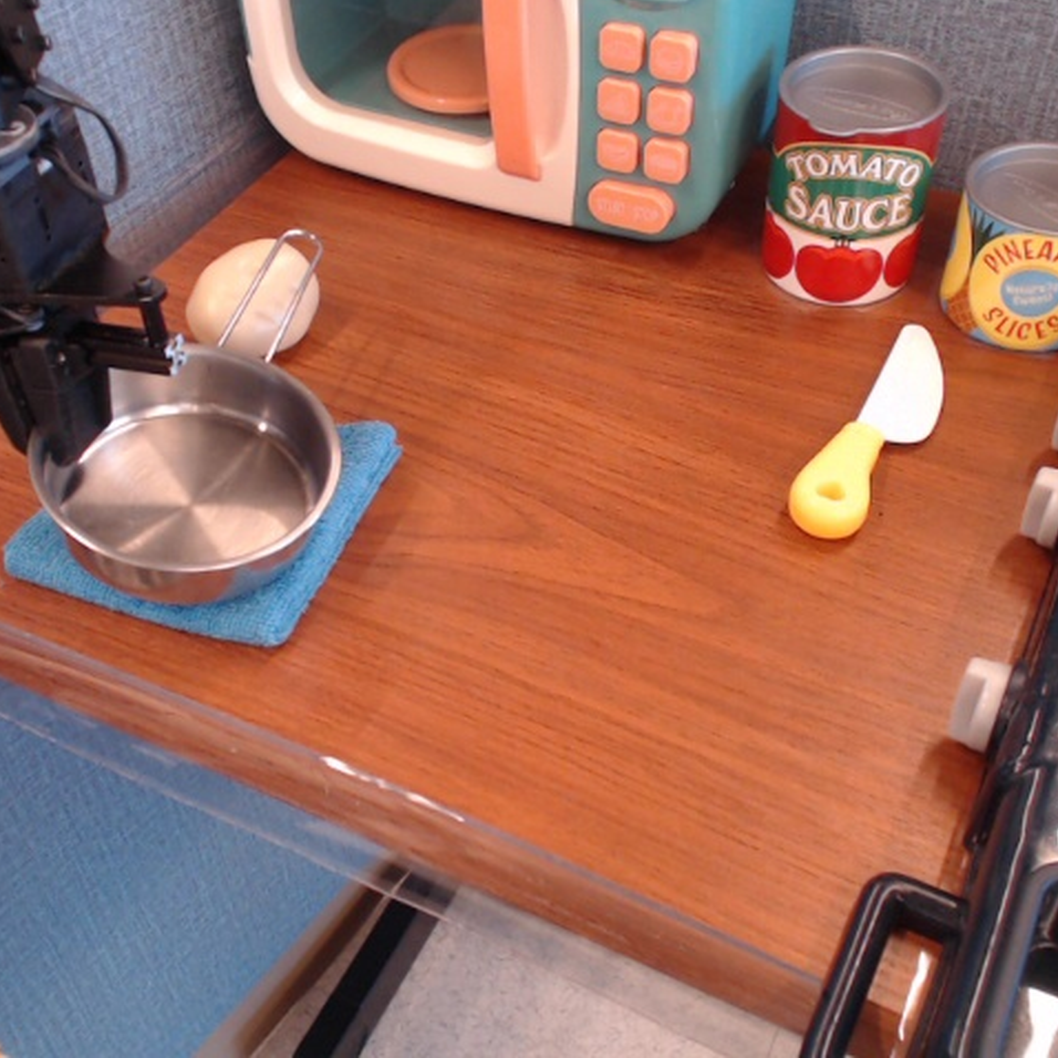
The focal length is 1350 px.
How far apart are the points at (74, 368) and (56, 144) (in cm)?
6.7
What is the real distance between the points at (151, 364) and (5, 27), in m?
0.103
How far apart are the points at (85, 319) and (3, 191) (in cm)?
4.9
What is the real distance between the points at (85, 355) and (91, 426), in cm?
3.3
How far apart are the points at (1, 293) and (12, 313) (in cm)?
2.7
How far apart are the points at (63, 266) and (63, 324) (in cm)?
1.8
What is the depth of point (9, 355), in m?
0.430
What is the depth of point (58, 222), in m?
0.412
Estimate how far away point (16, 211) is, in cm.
39.2
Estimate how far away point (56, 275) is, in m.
0.411
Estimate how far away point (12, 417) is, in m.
0.438
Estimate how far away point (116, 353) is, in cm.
41.9
